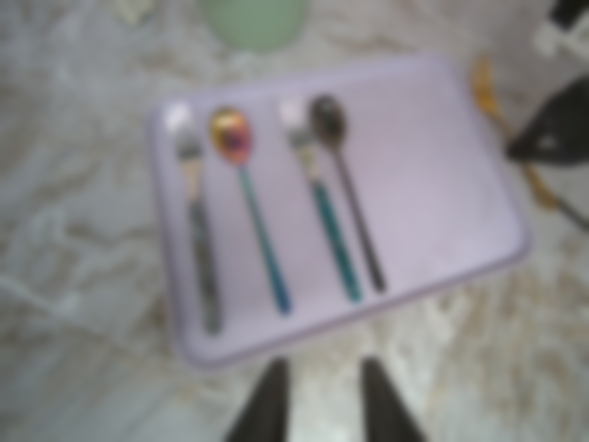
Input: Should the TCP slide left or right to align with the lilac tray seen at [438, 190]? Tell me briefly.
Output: Right!
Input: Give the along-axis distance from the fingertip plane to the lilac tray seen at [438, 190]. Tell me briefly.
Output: Roughly 21.0 cm.
